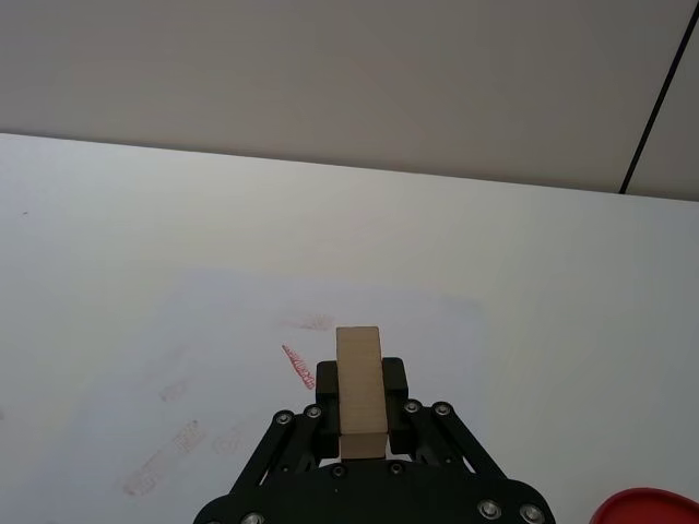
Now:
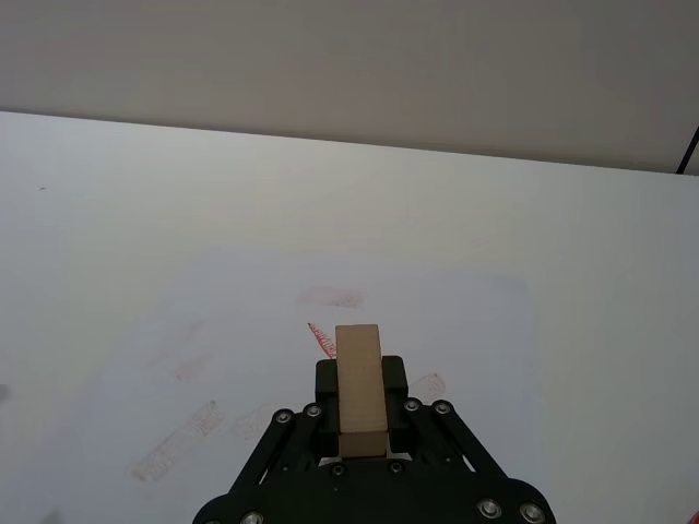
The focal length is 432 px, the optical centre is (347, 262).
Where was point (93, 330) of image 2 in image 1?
[82, 356]
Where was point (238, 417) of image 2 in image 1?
[218, 434]
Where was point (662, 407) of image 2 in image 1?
[591, 413]
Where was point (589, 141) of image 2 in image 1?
[541, 164]
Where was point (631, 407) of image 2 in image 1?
[565, 414]
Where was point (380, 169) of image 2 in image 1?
[350, 192]
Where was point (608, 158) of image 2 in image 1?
[560, 179]
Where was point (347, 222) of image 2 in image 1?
[319, 245]
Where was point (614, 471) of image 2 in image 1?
[547, 471]
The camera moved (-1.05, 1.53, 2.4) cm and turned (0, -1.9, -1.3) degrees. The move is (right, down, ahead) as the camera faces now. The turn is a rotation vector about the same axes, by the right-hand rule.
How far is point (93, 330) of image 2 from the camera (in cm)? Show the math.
Match in image 1: (82, 356)
Lens distortion: small
Corrected for the turn = (82, 356) rotated by (0, 1.9, 1.3) degrees = (99, 348)
Shift in y = 348 − 330 = 18 px
Pixels from centre = 348 − 262 = 86 px
Depth = (focal length × move down − pixels from centre × move ahead) ÷ shift = (432 × 1.53 − 86 × 2.4) ÷ 18 = (660.96 − 206.4) ÷ 18 = 454.56 ÷ 18 = 25.3 cm
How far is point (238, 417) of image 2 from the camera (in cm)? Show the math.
Match in image 1: (218, 434)
Lens distortion: small
Corrected for the turn = (218, 434) rotated by (0, 1.9, 1.3) degrees = (230, 430)
Shift in y = 430 − 417 = 13 px
Pixels from centre = 430 − 262 = 168 px
Depth = (focal length × move down − pixels from centre × move ahead) ÷ shift = (432 × 1.53 − 168 × 2.4) ÷ 13 = (660.96 − 403.2) ÷ 13 = 257.76 ÷ 13 = 19.8 cm
